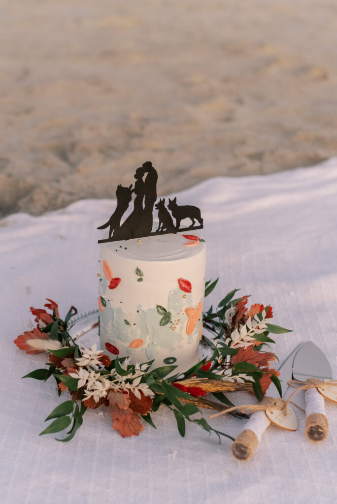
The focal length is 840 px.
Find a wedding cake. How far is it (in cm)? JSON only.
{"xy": [151, 281], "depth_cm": 111.7}
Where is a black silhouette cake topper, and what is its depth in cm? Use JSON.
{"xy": [146, 210], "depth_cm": 117.1}
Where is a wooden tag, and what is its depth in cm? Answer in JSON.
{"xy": [282, 418], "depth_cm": 111.1}
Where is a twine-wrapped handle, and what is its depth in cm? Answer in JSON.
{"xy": [253, 429], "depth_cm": 106.0}
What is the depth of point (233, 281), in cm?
155.6
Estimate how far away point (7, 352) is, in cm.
126.5
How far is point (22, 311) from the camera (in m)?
1.409
